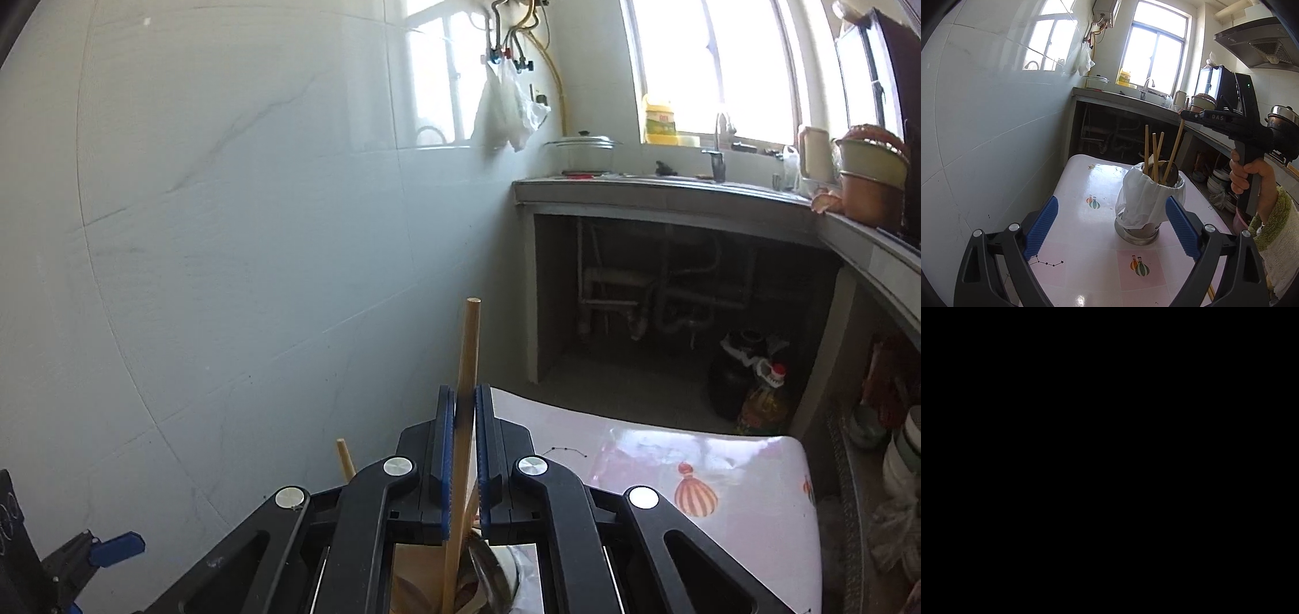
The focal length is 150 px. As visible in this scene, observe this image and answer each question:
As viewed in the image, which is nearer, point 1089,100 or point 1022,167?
point 1022,167

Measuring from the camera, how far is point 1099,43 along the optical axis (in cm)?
136.4

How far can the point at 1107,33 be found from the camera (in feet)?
4.34

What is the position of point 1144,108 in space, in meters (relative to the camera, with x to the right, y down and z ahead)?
(0.287, -0.377, 1.156)

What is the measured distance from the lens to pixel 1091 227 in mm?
310

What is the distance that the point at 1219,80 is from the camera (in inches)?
35.51

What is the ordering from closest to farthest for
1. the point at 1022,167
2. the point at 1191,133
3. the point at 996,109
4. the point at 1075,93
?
the point at 996,109
the point at 1022,167
the point at 1191,133
the point at 1075,93

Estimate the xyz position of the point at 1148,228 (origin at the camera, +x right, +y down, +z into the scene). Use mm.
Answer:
(83, 159, 277)

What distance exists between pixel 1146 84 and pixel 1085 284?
175.3 cm

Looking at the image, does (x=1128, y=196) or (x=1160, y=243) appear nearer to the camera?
(x=1128, y=196)

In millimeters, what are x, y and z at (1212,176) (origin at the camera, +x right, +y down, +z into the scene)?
(701, 148, 811)

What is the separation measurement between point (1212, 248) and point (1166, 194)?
187 millimetres

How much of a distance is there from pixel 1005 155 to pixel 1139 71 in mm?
1756

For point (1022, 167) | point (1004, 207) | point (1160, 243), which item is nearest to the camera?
point (1160, 243)

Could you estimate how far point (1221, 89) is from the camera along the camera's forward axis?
0.92 m

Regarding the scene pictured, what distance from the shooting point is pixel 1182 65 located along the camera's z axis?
1.50m

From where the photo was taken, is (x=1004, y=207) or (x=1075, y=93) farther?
(x=1075, y=93)

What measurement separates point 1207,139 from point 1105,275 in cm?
91.1

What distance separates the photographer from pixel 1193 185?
61.3 cm

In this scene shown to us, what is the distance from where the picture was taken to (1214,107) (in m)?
0.90

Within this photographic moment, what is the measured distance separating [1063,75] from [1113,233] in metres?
0.88

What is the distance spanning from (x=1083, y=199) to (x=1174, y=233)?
275 millimetres

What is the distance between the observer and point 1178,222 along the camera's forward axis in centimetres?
9.1
